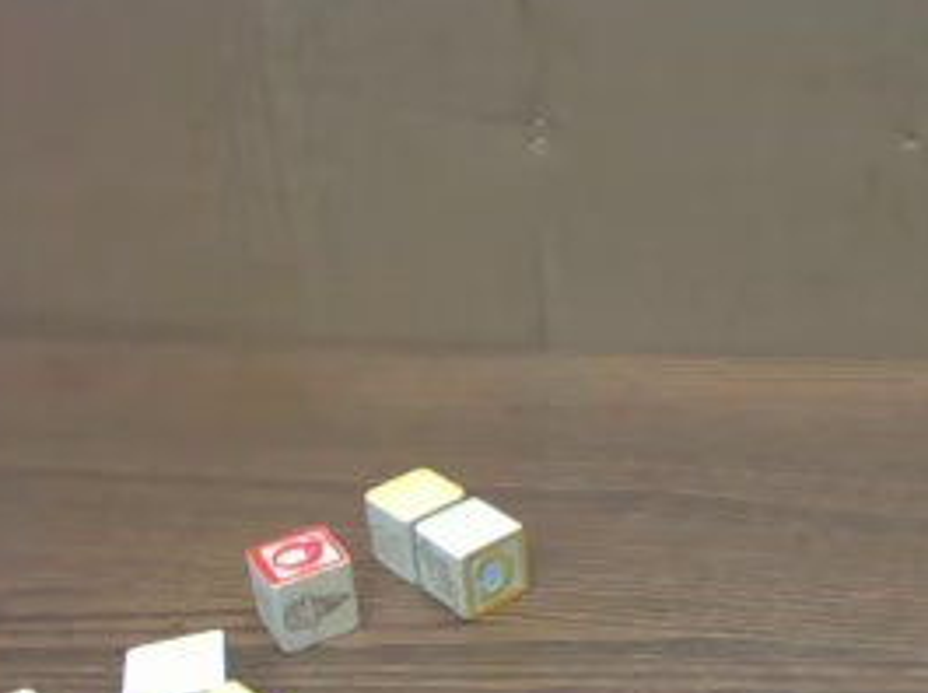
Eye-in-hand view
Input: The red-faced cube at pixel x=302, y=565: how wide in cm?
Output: 3.4 centimetres
